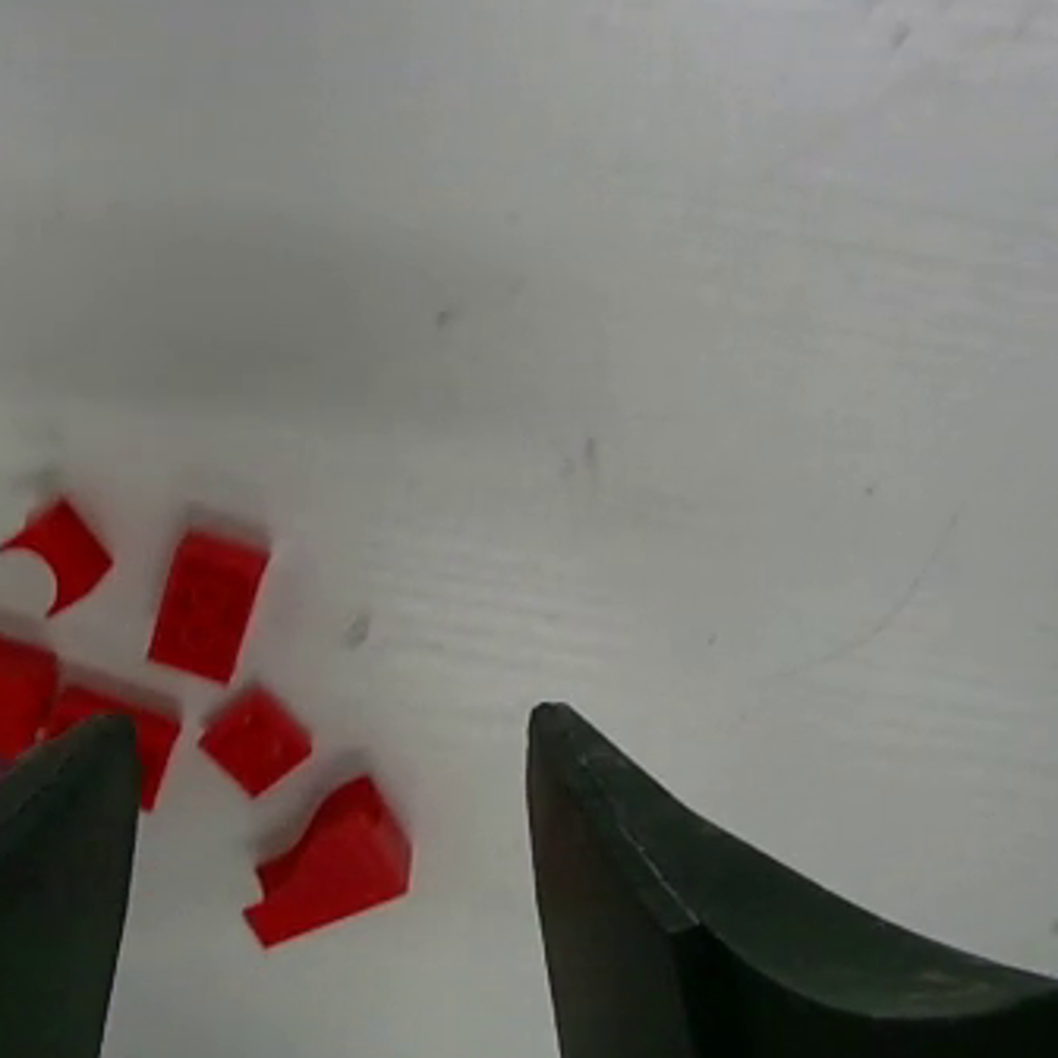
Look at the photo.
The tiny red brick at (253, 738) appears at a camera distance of 239 mm.
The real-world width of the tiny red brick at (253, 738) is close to 18 mm.
